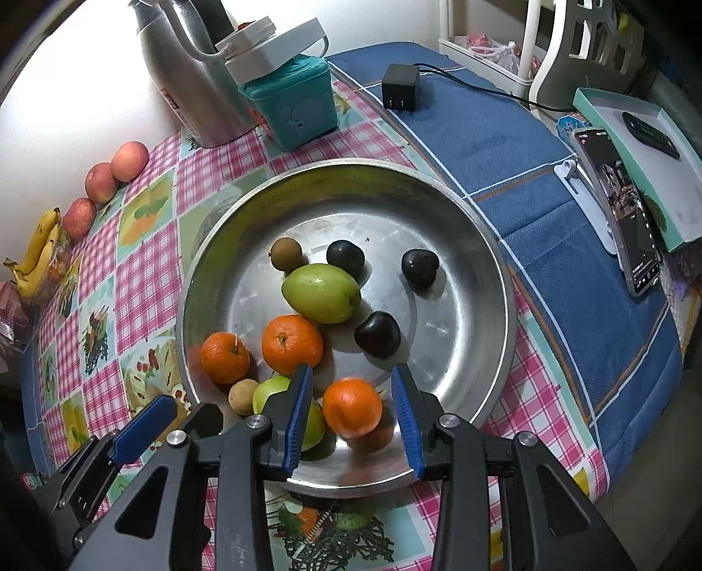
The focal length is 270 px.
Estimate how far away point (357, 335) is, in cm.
16.6
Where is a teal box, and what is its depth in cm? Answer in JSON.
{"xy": [291, 99], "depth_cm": 19.1}
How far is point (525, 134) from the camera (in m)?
0.217
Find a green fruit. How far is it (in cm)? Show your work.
Pixel: (320, 292)
Endpoints: (292, 272), (353, 313)
Size in the image = √((353 − 292)² + (313 − 272)²) = 73 px
Real size ≈ 4.6 cm
Depth = focal length × real size ÷ size in the image = 270 × 4.6 ÷ 73 = 17.0 cm
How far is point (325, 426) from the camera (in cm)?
15.4
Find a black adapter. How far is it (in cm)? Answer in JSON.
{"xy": [400, 80], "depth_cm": 21.5}
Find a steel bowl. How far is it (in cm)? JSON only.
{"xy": [456, 348], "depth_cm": 16.5}
